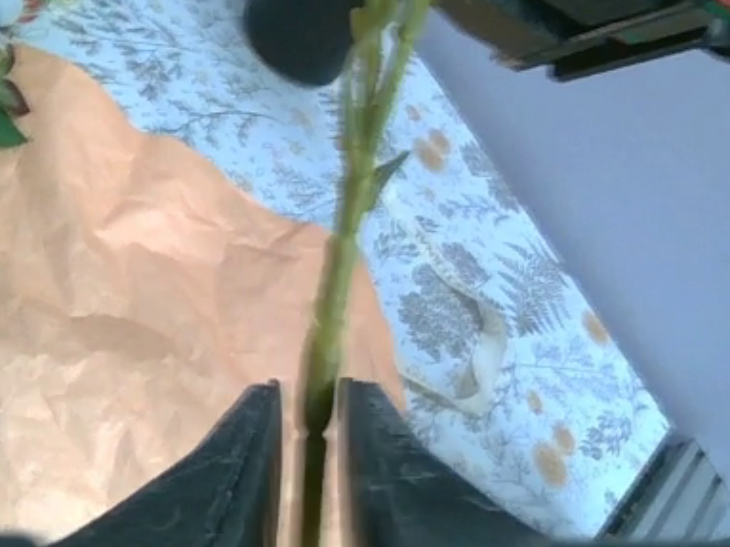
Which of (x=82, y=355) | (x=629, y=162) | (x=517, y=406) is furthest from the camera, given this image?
(x=629, y=162)

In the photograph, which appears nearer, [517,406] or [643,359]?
[517,406]

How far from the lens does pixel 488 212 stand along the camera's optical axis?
2.629 ft

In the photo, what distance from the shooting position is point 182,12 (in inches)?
24.96

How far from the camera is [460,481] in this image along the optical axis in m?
0.094

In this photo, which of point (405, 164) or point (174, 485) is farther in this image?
point (405, 164)

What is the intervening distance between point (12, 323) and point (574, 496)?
0.452 m

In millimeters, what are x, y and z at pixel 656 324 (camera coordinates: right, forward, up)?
(291, 834, -52)

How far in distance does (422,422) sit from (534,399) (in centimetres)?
15.1

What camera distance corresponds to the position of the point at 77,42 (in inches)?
21.10

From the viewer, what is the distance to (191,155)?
548 mm

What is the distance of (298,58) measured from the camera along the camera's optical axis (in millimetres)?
667

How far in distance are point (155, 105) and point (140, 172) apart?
0.232 feet

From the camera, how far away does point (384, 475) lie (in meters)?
0.095

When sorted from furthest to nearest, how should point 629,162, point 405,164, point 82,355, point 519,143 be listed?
1. point 519,143
2. point 629,162
3. point 405,164
4. point 82,355

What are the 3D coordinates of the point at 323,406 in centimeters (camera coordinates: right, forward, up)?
(-0.7, 13.4, -2.2)

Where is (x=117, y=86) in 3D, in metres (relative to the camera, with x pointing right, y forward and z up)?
(-0.165, 0.539, 0.124)

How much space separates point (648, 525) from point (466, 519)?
68.4cm

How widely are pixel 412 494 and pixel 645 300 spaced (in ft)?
2.607

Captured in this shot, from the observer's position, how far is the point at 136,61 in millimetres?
565

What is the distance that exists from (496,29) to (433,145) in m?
0.609

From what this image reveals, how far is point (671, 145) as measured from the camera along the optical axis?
0.789 metres

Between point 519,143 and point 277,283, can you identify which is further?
point 519,143
